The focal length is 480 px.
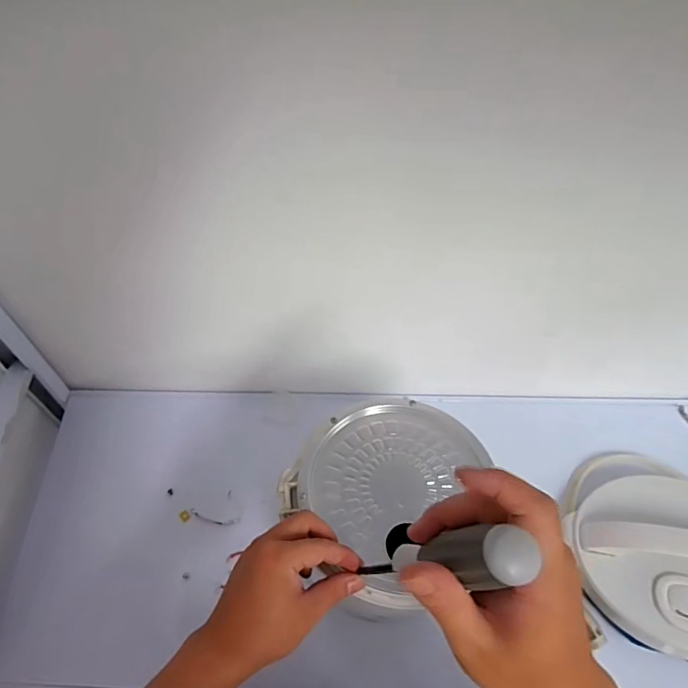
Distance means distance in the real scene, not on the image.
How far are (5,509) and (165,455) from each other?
0.245 m

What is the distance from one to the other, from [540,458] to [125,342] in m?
0.657

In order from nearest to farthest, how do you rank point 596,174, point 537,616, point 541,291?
point 537,616 → point 596,174 → point 541,291

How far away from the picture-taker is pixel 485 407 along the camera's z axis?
2.549 ft

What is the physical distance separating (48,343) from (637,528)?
77.9 centimetres

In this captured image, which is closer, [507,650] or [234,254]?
[507,650]

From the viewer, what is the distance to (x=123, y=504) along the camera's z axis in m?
0.622

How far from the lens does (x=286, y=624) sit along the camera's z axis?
350 millimetres

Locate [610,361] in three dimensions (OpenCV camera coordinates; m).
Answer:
(0.378, 0.031, 0.748)

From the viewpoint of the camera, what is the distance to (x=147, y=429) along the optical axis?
674mm

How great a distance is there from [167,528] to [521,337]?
577 millimetres

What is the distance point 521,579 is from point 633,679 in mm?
563

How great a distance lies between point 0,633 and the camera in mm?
526

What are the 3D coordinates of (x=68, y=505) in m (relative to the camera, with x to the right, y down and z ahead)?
(-0.388, 0.227, 0.615)

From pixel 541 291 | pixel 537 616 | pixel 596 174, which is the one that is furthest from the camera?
pixel 541 291

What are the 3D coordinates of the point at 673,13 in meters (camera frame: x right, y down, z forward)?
(0.309, -0.312, 0.533)

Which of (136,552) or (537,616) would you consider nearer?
(537,616)

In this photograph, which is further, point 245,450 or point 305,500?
point 245,450

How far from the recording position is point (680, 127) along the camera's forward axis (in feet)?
1.902

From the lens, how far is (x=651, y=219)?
639 millimetres

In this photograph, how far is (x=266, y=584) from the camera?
34.2 centimetres

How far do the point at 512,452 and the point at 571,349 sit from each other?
0.179 m

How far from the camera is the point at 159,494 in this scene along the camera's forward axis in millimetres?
628
